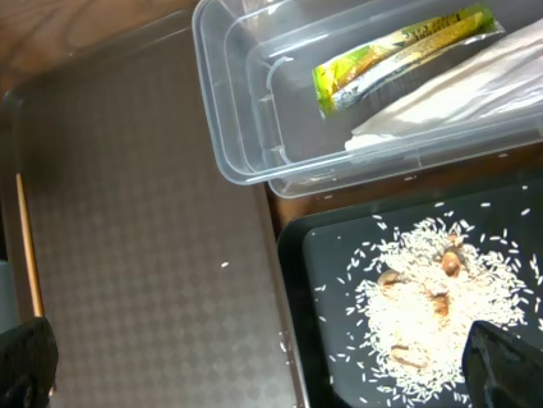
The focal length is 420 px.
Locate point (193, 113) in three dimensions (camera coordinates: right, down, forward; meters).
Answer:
(-0.073, -0.084, 0.383)

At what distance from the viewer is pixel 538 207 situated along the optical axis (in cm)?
29.8

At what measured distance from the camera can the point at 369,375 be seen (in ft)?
1.075

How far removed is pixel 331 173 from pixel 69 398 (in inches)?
13.86

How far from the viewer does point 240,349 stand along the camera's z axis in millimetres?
361

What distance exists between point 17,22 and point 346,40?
1.257 ft

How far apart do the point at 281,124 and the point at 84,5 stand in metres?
0.264

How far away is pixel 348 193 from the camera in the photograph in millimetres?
341

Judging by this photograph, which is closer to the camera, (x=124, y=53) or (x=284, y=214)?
(x=284, y=214)

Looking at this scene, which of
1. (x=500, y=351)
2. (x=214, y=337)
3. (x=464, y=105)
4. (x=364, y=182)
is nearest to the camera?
(x=500, y=351)

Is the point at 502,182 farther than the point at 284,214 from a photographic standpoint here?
No

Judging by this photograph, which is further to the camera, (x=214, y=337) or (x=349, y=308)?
(x=214, y=337)

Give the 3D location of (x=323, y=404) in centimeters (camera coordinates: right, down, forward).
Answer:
(4.2, 16.0, 33.1)

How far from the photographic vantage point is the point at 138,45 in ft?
1.328

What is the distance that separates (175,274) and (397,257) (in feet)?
0.649

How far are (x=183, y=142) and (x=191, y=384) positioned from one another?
0.731 feet

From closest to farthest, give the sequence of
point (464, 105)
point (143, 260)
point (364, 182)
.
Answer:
point (464, 105), point (364, 182), point (143, 260)

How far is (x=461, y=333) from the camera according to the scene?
30.6cm

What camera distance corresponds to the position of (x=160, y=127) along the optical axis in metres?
0.395

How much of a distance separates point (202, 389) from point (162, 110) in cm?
26.2

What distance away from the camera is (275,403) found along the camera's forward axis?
0.349 metres

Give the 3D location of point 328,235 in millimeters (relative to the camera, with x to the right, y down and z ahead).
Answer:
(47, 26, 343)

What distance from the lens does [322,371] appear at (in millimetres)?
338
